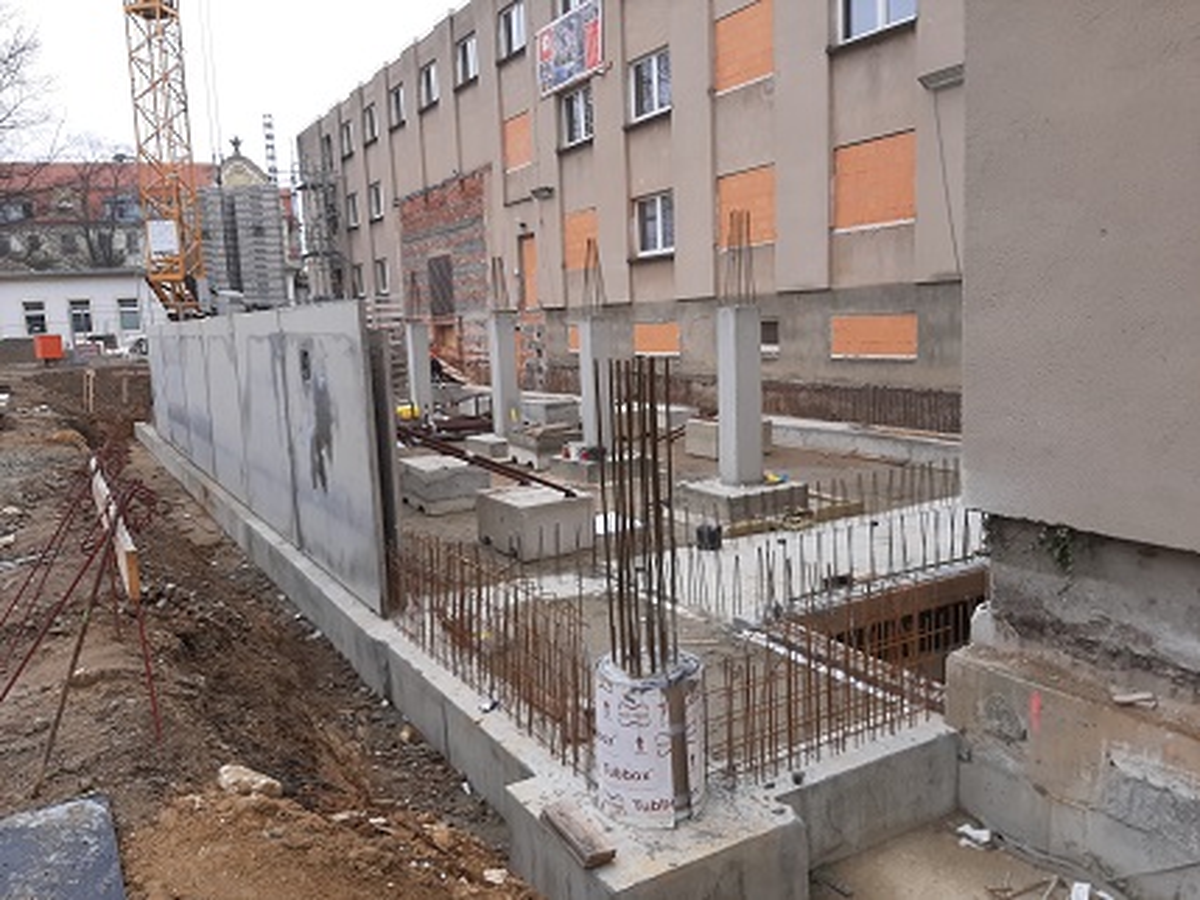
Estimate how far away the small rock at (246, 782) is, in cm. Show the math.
Endpoints: (216, 776), (282, 786)
Actual size ≈ 25.0 cm
Size in the image = √((282 − 216)² + (786 − 776)²) = 67 px
Focal length ≈ 900 px
Depth = focal length × actual size ÷ size in the image = 900 × 25.0 ÷ 67 = 335.8 cm
